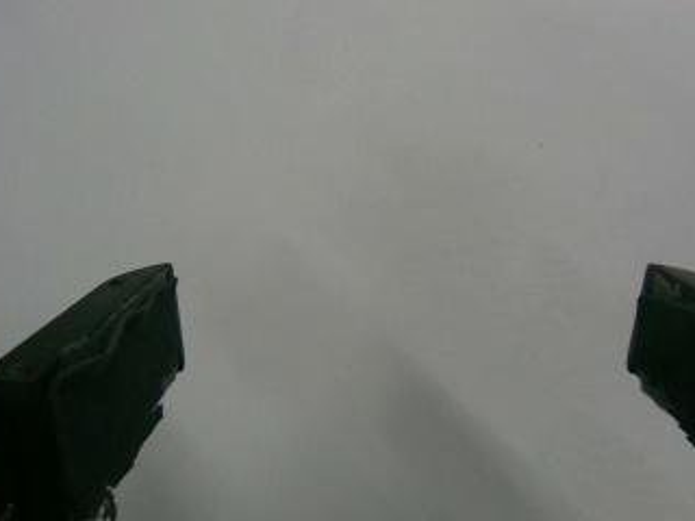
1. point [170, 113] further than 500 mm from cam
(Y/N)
N.
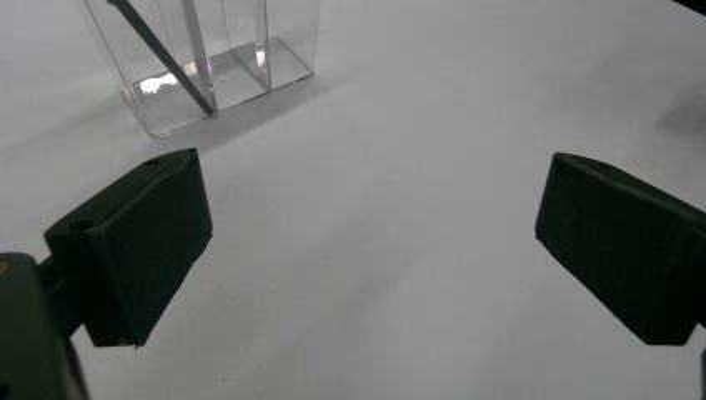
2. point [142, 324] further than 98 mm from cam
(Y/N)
N.
